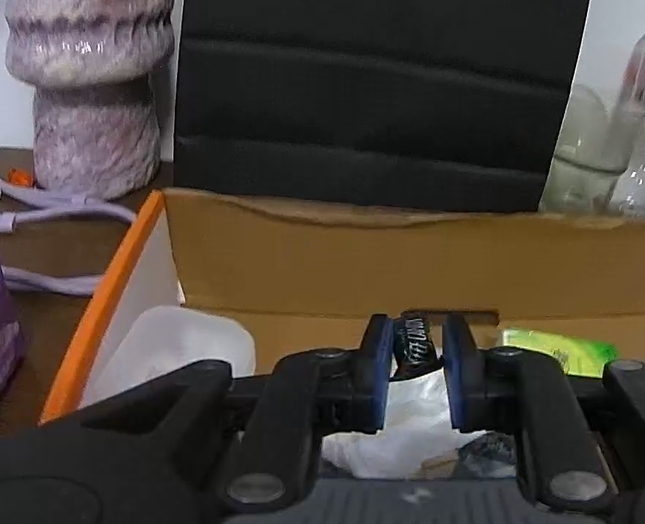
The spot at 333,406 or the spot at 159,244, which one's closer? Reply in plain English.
Depth-wise, of the spot at 159,244 and the spot at 333,406, the nearer is the spot at 333,406.
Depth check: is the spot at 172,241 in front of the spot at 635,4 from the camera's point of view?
yep
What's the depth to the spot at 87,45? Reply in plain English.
As far as I can tell, the spot at 87,45 is 315 millimetres from the camera.
